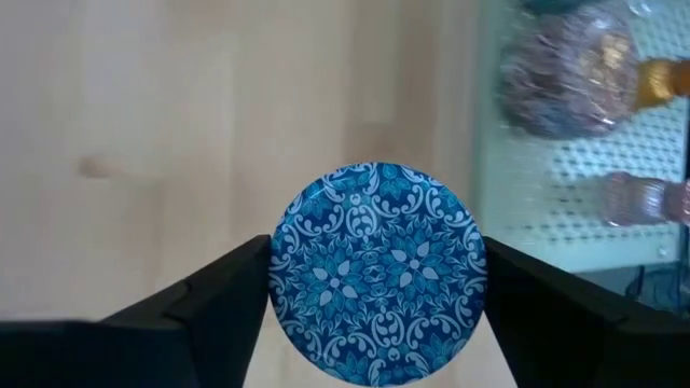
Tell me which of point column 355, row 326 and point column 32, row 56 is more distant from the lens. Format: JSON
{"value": "point column 32, row 56"}
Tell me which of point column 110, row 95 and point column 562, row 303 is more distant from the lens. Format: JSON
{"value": "point column 110, row 95"}
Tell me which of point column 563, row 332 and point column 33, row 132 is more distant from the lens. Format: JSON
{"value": "point column 33, row 132"}
